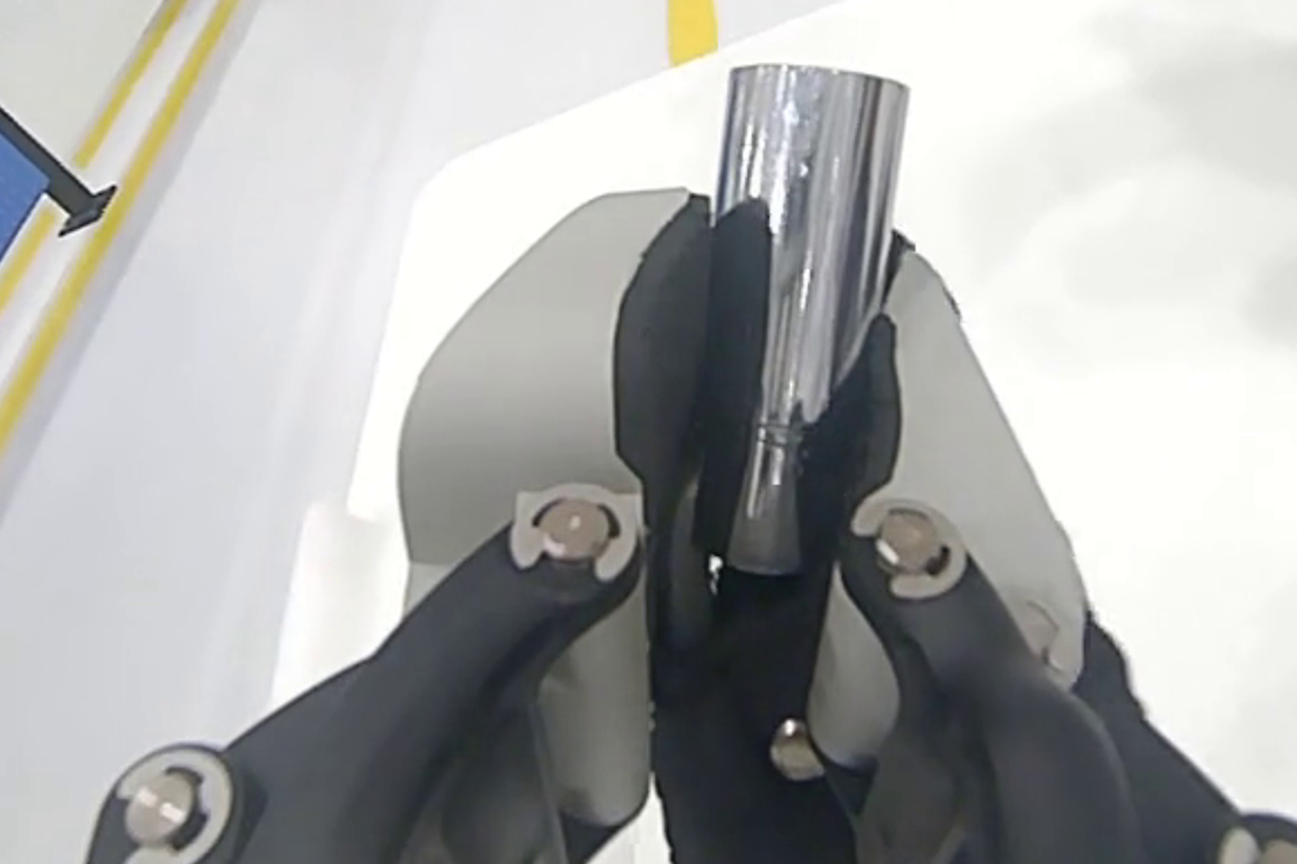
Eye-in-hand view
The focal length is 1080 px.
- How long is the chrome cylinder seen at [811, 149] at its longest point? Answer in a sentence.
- That's around 2.0 in.
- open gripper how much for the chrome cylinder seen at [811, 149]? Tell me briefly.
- Probably around 0.6 in.
